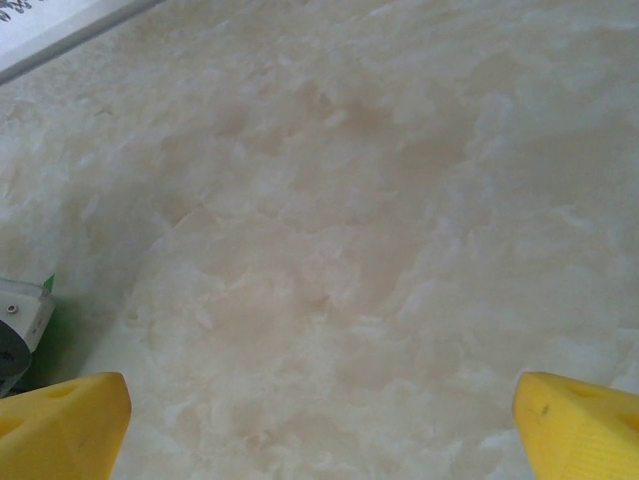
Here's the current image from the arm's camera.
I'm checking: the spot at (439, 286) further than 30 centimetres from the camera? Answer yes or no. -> no
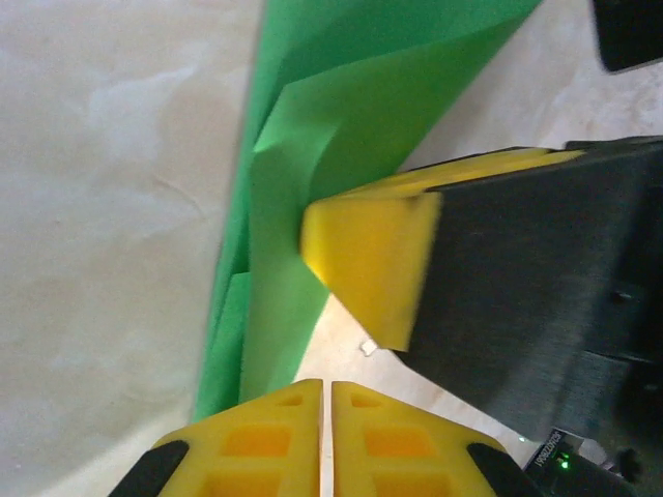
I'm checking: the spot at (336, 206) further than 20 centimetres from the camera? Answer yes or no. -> no
